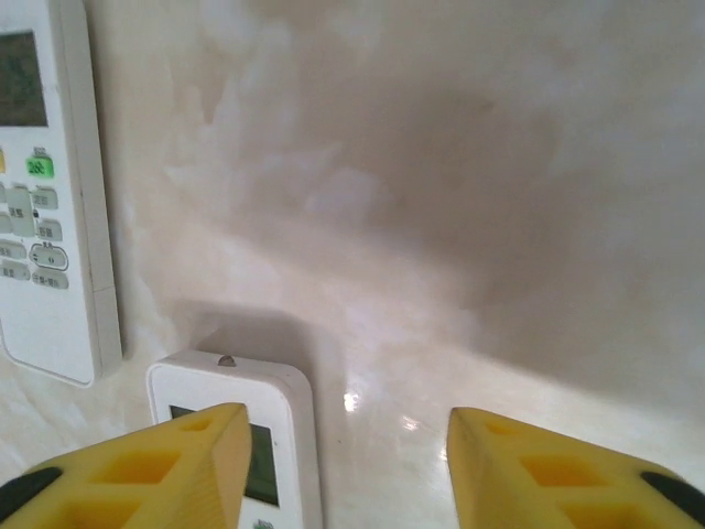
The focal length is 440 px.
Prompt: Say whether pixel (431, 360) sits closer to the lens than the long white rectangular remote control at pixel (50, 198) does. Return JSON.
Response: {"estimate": true}

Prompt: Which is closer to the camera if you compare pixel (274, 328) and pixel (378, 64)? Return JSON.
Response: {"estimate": "pixel (378, 64)"}

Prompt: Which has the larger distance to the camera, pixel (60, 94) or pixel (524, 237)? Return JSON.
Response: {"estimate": "pixel (60, 94)"}

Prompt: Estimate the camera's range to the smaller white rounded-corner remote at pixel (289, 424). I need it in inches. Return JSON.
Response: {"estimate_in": 4.7}

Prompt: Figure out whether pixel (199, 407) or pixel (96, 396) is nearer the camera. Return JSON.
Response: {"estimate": "pixel (199, 407)"}

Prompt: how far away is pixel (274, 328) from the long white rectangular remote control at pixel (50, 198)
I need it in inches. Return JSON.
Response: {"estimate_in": 3.3}

